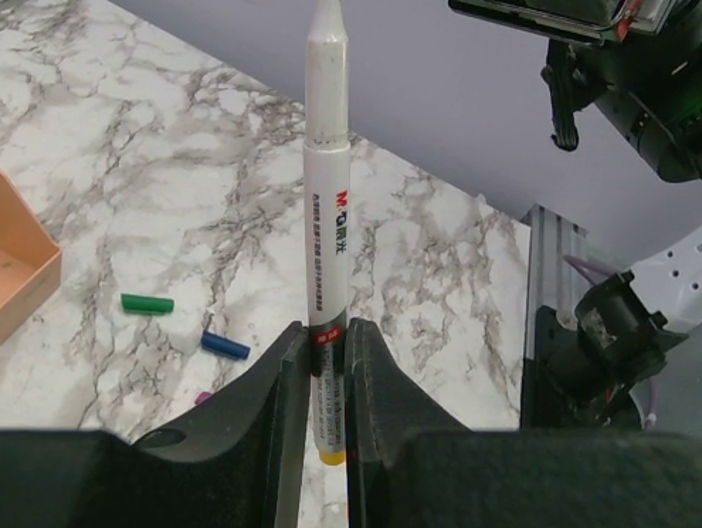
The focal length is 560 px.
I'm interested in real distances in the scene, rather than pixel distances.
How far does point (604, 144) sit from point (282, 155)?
1.384 ft

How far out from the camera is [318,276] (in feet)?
0.414

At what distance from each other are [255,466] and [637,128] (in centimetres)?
26.4

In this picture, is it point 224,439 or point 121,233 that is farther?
point 121,233

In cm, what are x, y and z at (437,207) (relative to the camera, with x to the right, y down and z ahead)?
(11.2, -7.3, 72.4)

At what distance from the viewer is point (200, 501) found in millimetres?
48

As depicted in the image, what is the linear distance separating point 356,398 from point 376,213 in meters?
0.581

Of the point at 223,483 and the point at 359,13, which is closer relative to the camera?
the point at 223,483

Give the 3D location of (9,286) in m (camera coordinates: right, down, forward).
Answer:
(-0.262, 0.017, 0.424)

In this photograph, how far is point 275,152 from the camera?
0.667 meters

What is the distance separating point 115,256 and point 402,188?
372 millimetres

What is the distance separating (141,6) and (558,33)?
0.778 metres

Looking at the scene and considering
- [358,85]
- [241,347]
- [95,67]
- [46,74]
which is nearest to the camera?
[241,347]

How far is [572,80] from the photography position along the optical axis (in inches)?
9.85

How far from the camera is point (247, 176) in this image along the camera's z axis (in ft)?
2.027

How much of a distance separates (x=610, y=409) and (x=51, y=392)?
524 millimetres

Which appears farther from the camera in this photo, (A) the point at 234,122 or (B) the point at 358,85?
(B) the point at 358,85

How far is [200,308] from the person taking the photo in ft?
1.584

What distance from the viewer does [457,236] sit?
2.299 ft

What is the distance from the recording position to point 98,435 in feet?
0.115

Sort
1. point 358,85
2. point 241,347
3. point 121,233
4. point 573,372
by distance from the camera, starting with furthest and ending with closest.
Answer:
point 358,85, point 573,372, point 121,233, point 241,347

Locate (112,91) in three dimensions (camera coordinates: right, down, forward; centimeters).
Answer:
(-26.8, -19.3, 62.3)

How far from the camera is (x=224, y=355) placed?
0.462 meters
